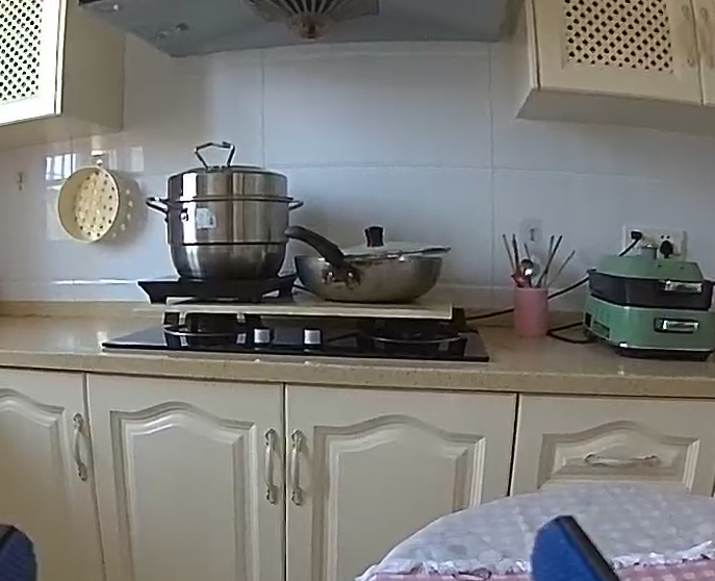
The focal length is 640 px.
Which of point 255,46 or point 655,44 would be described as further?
point 255,46

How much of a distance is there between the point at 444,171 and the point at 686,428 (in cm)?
87.3

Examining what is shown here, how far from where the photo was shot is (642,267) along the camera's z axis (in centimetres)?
117.3

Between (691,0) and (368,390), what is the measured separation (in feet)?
3.641

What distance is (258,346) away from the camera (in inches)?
48.11

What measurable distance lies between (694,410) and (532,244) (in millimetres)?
669

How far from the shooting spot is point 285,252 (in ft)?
4.828

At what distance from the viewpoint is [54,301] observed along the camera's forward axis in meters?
1.793

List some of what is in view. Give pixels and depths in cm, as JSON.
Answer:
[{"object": "green cooker", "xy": [652, 306], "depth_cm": 113.3}]

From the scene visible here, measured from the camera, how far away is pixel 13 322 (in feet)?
5.295

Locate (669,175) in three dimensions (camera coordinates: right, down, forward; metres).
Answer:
(0.820, -0.311, 1.520)

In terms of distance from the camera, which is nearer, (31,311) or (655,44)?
(655,44)

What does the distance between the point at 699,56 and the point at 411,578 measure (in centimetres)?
123.9

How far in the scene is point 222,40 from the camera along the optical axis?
1579mm

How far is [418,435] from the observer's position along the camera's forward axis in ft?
3.561

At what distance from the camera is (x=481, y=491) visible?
42.42 inches

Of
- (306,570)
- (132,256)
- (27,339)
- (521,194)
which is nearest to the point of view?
(306,570)

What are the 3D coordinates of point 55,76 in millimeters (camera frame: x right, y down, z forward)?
(-731, -550, 1407)
